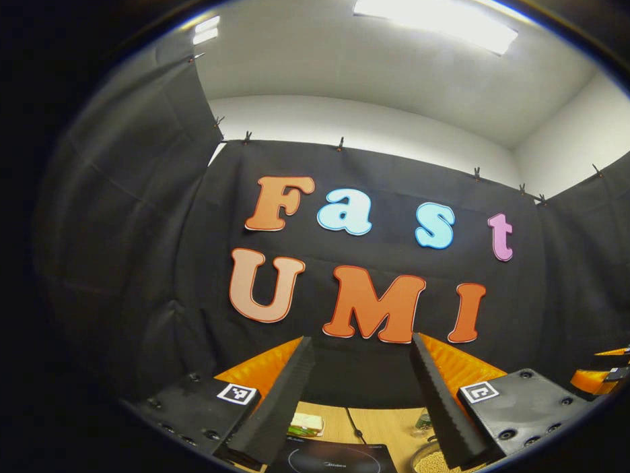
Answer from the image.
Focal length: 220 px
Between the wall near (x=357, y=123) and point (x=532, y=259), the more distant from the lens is the wall near (x=357, y=123).
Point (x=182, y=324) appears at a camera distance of 74.7 cm.
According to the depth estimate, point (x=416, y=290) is 71.2 cm from the camera.
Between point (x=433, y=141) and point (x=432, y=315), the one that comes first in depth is point (x=432, y=315).
